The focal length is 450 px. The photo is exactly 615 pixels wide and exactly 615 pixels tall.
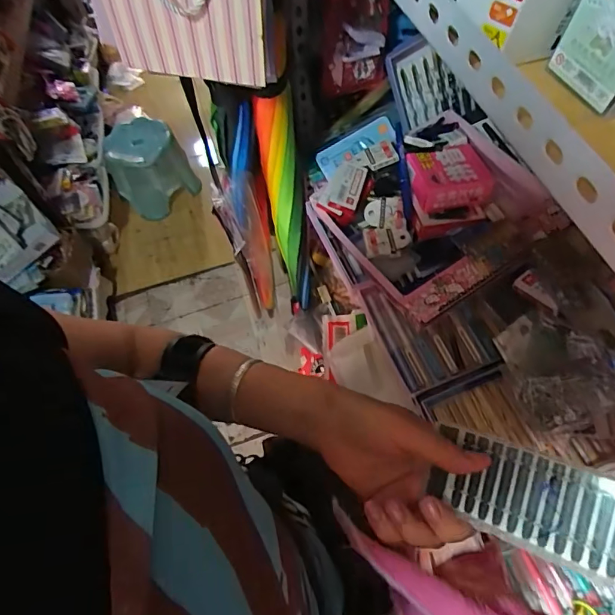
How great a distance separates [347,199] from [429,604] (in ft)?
1.563

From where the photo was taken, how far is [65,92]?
170.7cm

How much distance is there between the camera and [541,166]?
221mm

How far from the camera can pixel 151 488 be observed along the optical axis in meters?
0.188

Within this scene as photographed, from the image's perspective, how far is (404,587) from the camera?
25.6 cm

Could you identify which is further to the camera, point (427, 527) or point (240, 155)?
point (240, 155)

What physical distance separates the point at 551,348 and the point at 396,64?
0.445 meters

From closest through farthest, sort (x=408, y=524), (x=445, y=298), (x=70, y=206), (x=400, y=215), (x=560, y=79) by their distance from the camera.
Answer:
(x=560, y=79) → (x=408, y=524) → (x=445, y=298) → (x=400, y=215) → (x=70, y=206)

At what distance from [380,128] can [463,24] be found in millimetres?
473

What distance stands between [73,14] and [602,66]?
2.257 m

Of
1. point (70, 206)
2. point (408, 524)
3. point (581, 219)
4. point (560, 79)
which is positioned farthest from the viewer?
point (70, 206)

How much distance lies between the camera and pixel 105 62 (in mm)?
2253

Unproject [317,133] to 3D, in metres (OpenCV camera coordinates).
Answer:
(0.018, -0.305, 0.788)

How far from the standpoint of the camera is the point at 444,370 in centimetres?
57.3

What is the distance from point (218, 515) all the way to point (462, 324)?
46.0cm

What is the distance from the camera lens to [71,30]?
75.21 inches

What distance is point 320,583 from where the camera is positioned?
376 mm

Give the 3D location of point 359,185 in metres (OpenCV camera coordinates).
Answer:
(0.072, -0.169, 0.621)

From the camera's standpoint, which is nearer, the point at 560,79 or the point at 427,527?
the point at 560,79

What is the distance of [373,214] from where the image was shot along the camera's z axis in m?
0.633

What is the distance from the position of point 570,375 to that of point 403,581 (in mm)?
330

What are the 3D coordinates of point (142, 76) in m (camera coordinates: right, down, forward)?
(-0.812, -1.139, 2.217)
